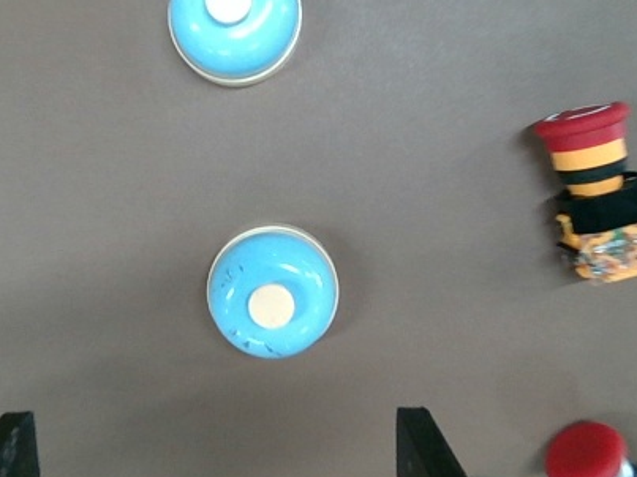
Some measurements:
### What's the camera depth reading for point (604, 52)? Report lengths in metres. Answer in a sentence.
The depth of point (604, 52) is 0.298 m.

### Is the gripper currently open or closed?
The gripper is open.

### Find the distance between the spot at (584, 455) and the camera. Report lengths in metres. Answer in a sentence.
The spot at (584, 455) appears at a camera distance of 0.302 m.

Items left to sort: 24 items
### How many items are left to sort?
24 items

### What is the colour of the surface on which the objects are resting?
The surface is grey.

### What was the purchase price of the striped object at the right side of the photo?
The photo cannot show that.

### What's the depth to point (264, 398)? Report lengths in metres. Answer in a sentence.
From the viewpoint of this photo, point (264, 398) is 0.317 m away.

